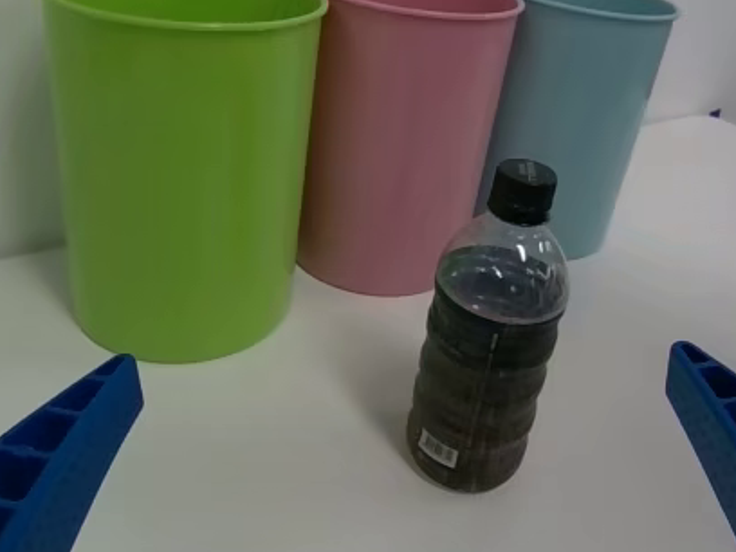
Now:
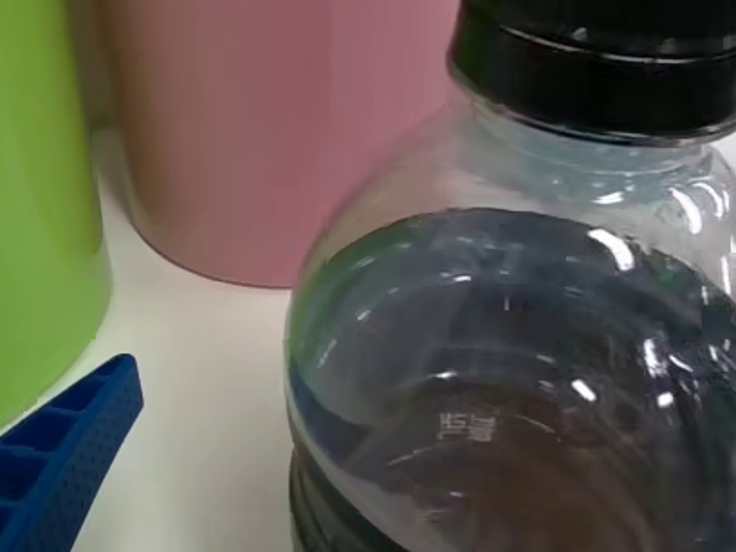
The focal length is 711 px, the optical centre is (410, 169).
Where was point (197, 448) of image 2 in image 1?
[346, 359]
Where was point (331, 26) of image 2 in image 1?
[419, 170]
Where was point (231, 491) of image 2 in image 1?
[364, 376]
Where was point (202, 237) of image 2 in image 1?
[338, 266]
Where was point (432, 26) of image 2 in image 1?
[463, 170]
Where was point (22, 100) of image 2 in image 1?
[295, 196]
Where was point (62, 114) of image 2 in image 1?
[300, 202]
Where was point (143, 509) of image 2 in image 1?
[327, 378]
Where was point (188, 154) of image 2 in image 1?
[340, 223]
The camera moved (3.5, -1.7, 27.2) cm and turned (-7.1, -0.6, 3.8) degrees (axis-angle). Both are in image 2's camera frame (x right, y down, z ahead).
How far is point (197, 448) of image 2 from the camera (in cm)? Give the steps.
Match in image 1: (346, 359)
Lens distortion: small
With the camera's turn undone = (346, 359) rotated by (7.1, 0.6, -3.8) degrees = (365, 271)
Shift in y = 271 - 448 = -177 px
Pixels from centre = 271 - 169 = 102 px
Depth = (focal length * move down - pixels from centre * move ahead) / shift = (711 * (-1.7) - 102 * 27.2) / (-177) = (-1208.7 - 2774.4) / (-177) = -3983.1 / (-177) = 22.5 cm
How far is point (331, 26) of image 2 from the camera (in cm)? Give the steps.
Match in image 1: (419, 170)
Lens distortion: small
With the camera's turn undone = (419, 170) rotated by (7.1, 0.6, -3.8) degrees = (424, 81)
Shift in x = 424 - 331 = 93 px
Pixels from centre = 424 - 410 = 14 px
Depth = (focal length * move right - pixels from centre * move ahead) / shift = (711 * 3.5 - 14 * 27.2) / 93 = (2488.5 - 380.8) / 93 = 2107.7 / 93 = 22.7 cm
